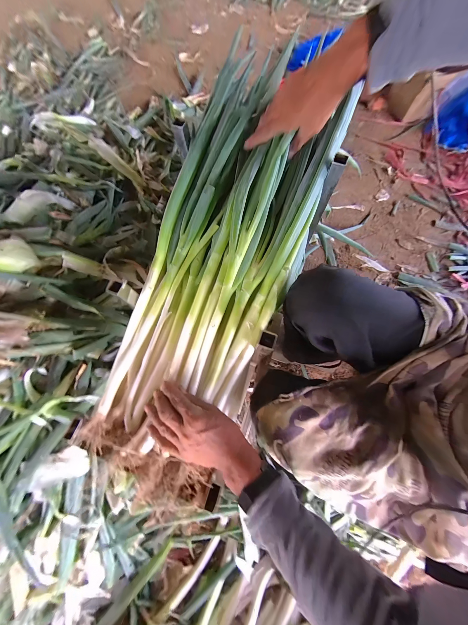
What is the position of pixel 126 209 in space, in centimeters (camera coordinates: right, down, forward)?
(-45.1, -43.3, 87.3)

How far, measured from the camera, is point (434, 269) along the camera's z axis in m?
0.801

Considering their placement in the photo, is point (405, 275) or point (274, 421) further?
point (405, 275)

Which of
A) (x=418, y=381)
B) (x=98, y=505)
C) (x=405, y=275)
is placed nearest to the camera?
(x=418, y=381)

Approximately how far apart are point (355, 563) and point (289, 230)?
45.0 cm

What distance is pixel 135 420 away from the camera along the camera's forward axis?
0.357 m

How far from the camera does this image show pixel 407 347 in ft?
1.162

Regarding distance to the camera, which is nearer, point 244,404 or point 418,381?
point 418,381

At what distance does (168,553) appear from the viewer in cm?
56.5

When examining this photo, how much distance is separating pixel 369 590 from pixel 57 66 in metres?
2.410

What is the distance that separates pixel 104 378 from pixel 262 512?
1.884 feet

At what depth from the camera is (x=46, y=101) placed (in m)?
1.113

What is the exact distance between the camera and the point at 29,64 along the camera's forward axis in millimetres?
1279

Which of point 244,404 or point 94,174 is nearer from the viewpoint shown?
point 244,404

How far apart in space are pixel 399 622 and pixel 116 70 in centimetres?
220.4

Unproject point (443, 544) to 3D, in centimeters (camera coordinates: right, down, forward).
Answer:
(29.2, 32.1, 28.9)

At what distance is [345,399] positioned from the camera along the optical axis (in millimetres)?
357

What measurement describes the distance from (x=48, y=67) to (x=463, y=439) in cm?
235.0

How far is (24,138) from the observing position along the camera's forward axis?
1055mm

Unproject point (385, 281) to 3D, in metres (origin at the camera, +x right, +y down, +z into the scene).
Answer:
(0.584, -0.117, 0.801)

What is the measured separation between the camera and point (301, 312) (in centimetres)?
33.4

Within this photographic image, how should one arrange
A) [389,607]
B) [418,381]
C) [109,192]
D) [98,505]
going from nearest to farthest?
[389,607] → [418,381] → [98,505] → [109,192]

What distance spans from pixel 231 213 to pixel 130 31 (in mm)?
1958
